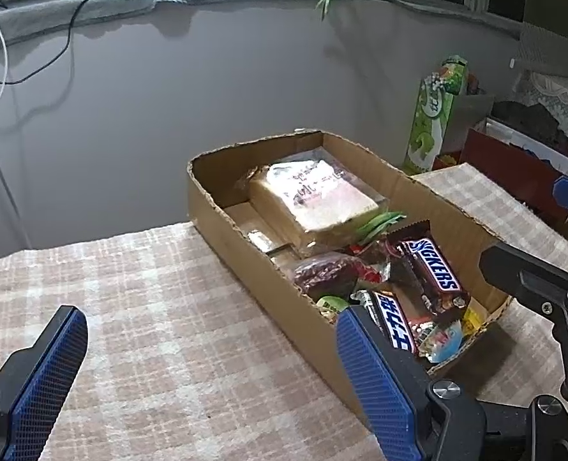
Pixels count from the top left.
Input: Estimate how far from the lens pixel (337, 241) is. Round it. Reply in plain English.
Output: About 31 cm from the camera.
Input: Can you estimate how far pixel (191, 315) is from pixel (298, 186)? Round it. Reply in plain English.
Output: 15 cm or so.
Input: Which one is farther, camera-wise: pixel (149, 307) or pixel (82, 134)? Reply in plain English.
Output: Pixel (82, 134) is further away.
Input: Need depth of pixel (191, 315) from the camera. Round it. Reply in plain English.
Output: About 27 cm from the camera.
